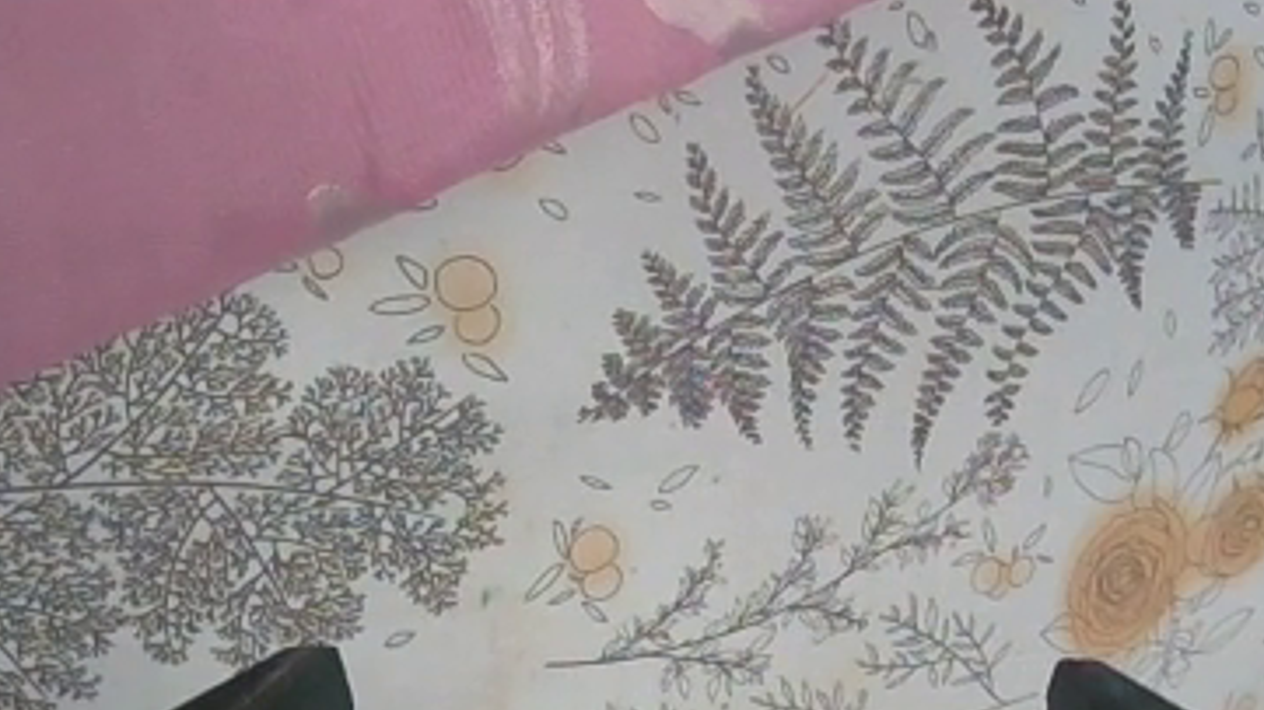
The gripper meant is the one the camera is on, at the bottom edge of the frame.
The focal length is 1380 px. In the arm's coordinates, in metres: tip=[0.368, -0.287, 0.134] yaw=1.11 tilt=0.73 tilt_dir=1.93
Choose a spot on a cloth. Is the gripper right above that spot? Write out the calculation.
Cloth: at (43, 8)
Spot straight below the gripper: (364, 426)
Offset right in the image ≈ -0.043 m
Offset up in the image ≈ 0.069 m
Image right, in the arm's axes = (cos(yaw), sin(yaw)) = (cos(1.11), sin(1.11)) = (0.445, 0.896)
Image up, in the arm's axes = (-sin(yaw), cos(yaw)) = (-0.896, 0.445)
Move = offset right · image right + offset up · image up = -0.043 · (0.445, 0.896) + 0.069 · (-0.896, 0.445) = (-0.081, -0.008) m
Target = tip + move = (0.368, -0.287) + (-0.081, -0.008) = (0.287, -0.295) m
Length of the move = √((-0.081)² + (-0.008)²) = 0.081 m
Lined up (within 0.02 m)? 0.081 ≥ 0.02, so no
